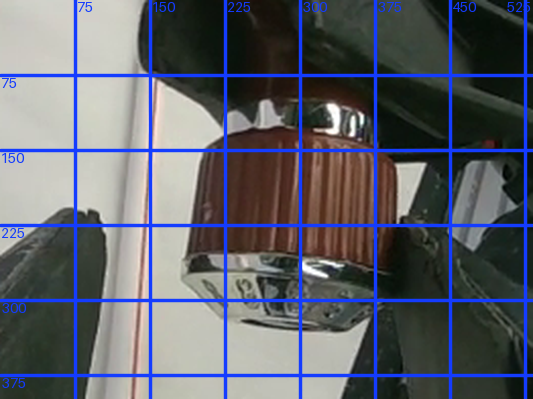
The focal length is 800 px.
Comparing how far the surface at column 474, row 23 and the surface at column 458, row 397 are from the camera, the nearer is the surface at column 458, row 397.
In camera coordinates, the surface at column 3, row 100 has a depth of 60.4 cm.
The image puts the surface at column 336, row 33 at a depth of 12.8 cm.
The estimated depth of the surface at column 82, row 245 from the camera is 13.0 cm.
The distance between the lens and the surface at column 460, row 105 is 15.8 cm.
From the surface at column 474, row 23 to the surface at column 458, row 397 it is 9.5 cm.
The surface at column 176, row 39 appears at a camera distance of 14.3 cm.
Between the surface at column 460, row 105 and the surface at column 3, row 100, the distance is 50.9 cm.
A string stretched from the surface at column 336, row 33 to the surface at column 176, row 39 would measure 3.2 cm.
